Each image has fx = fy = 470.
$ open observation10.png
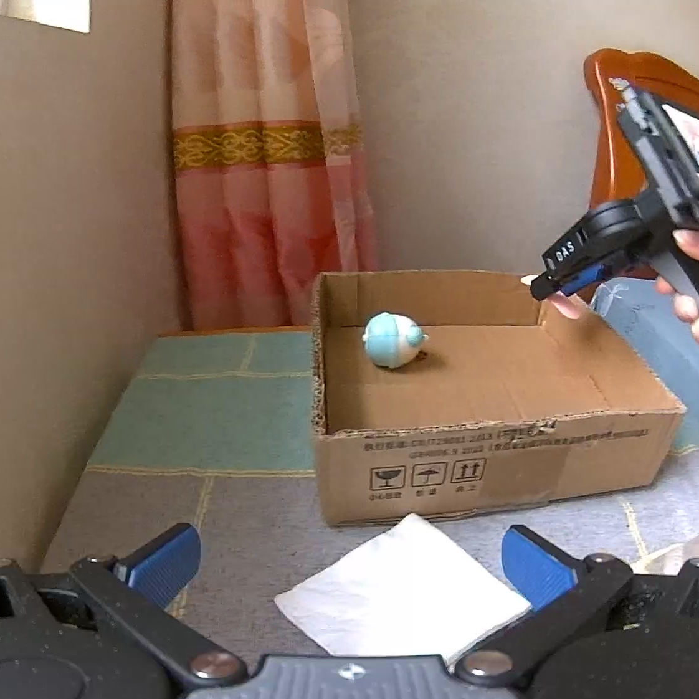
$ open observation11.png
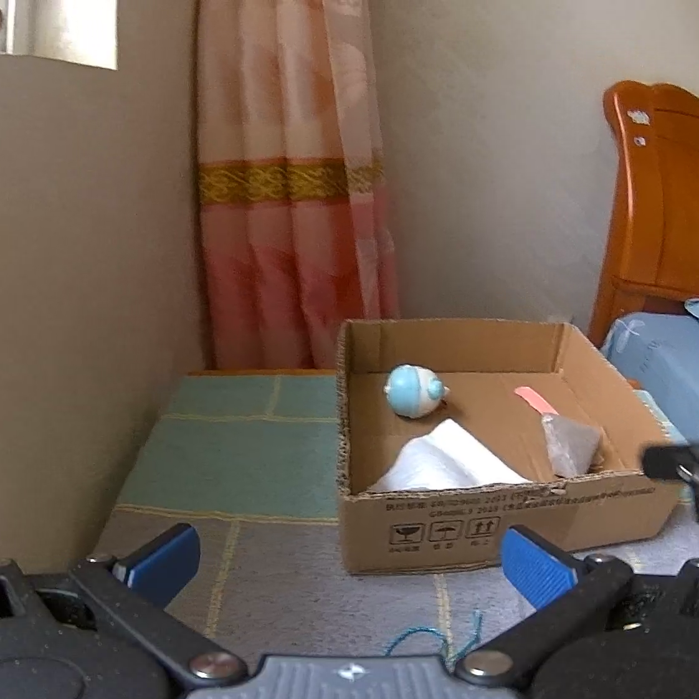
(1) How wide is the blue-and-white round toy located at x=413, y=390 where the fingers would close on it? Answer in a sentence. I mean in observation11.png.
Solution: I'd estimate 5 centimeters.
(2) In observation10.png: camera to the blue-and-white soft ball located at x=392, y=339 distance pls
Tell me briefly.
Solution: 38 centimeters, roughly.
